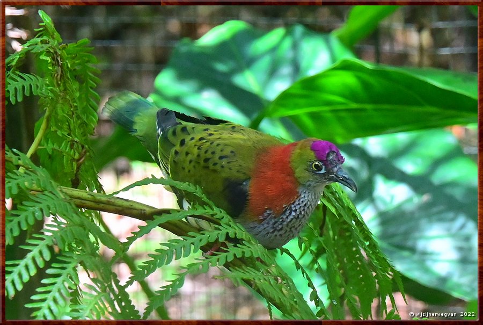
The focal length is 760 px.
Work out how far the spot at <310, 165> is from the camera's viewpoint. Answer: 0.537 metres
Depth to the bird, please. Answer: 0.558 metres
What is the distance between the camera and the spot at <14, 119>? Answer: 0.603 metres
